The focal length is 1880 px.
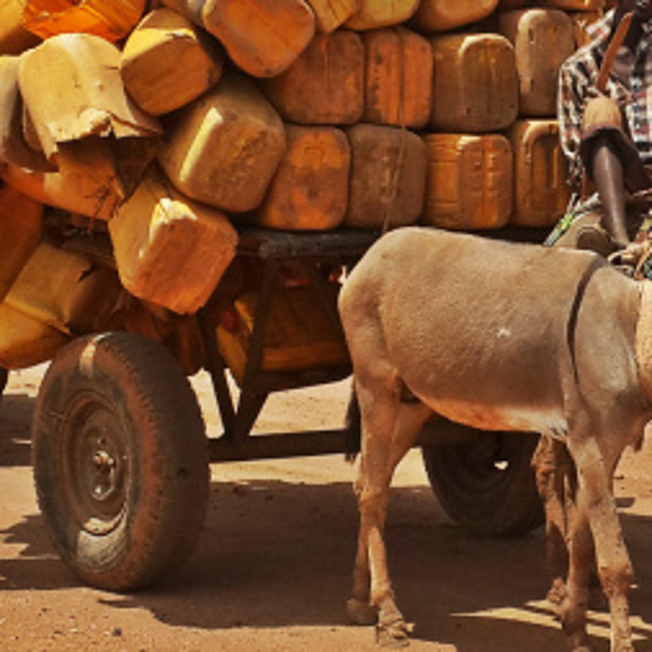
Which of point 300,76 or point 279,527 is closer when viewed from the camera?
point 300,76

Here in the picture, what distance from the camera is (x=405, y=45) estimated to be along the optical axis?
24.0 ft

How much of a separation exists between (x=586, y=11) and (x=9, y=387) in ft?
26.9

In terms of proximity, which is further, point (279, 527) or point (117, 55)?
point (279, 527)

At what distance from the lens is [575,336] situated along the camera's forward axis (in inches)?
253

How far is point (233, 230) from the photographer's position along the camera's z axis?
705cm

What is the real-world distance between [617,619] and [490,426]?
0.90m

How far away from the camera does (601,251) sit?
703 centimetres

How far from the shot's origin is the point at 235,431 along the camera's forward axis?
7.95 m

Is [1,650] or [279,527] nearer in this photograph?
[1,650]

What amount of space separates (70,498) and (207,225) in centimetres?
170

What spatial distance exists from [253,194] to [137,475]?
1.31 meters

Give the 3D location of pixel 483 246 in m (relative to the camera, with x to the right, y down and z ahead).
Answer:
(0.58, -0.29, 6.90)

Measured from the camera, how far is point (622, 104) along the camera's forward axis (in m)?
7.36

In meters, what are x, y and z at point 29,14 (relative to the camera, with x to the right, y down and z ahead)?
(-1.21, -1.27, 7.62)

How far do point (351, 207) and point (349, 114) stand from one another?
36 centimetres

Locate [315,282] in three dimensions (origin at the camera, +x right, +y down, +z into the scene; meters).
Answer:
(-0.04, -0.18, 7.78)

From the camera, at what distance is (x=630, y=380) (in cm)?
629

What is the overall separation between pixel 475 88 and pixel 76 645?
105 inches

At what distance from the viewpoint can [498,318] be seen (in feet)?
21.6

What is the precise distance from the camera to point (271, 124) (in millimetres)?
6965
